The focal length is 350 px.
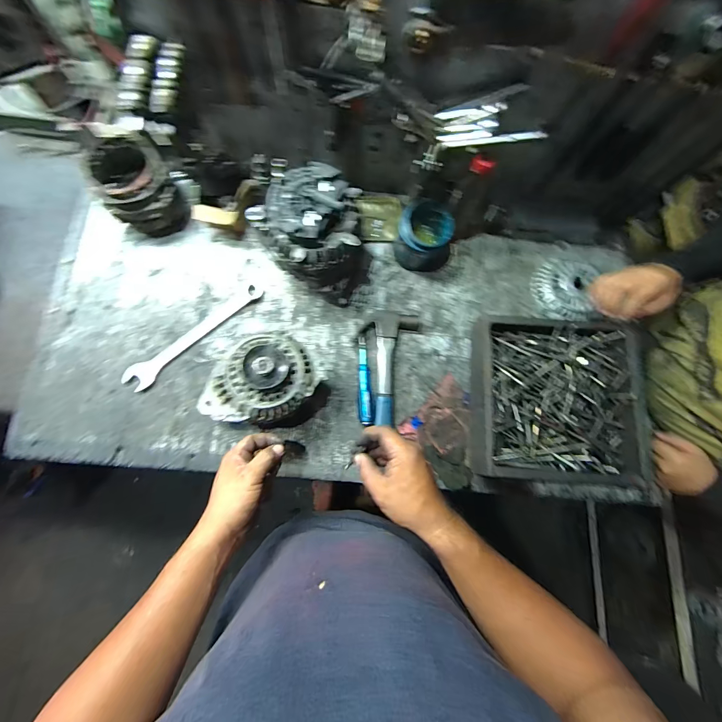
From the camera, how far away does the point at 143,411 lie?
608 millimetres

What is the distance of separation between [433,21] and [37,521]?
6.177 ft

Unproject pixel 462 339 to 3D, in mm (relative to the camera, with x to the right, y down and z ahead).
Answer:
(194, -42, 665)

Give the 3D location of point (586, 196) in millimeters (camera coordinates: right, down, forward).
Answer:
(437, -317, 671)

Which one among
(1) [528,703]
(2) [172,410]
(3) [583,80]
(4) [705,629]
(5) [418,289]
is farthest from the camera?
(4) [705,629]

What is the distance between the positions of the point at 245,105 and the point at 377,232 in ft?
0.99

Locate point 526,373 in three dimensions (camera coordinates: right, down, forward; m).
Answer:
(0.273, 0.021, 0.573)

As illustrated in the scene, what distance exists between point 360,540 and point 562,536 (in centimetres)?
138.6

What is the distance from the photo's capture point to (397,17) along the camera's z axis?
1.375 feet

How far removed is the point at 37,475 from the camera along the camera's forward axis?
1268mm

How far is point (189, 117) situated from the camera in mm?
588

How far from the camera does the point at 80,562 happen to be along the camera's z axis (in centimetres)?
132.2

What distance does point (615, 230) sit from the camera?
71.5 centimetres

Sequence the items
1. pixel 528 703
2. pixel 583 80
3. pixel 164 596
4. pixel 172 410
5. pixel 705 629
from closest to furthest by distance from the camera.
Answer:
pixel 528 703 → pixel 164 596 → pixel 583 80 → pixel 172 410 → pixel 705 629

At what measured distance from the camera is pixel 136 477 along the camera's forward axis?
141.1 centimetres

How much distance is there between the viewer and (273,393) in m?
0.51

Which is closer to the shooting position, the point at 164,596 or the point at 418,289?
the point at 164,596

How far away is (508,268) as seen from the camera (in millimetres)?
698

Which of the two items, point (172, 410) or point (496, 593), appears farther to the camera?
point (172, 410)

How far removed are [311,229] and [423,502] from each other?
1.282 feet

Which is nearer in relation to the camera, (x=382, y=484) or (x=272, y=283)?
(x=382, y=484)

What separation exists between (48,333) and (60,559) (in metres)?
1.15

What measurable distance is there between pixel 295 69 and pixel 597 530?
1681mm
